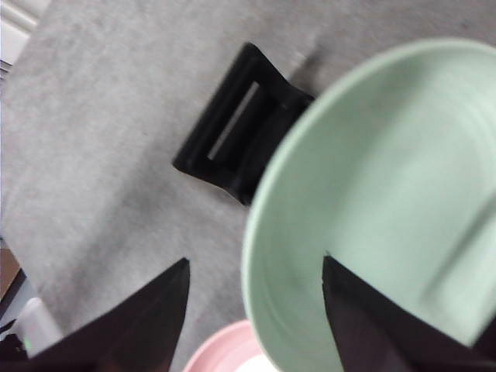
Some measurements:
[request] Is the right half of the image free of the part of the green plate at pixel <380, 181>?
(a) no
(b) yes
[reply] (a) no
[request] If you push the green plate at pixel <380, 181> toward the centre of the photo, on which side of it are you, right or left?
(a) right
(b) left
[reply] (a) right
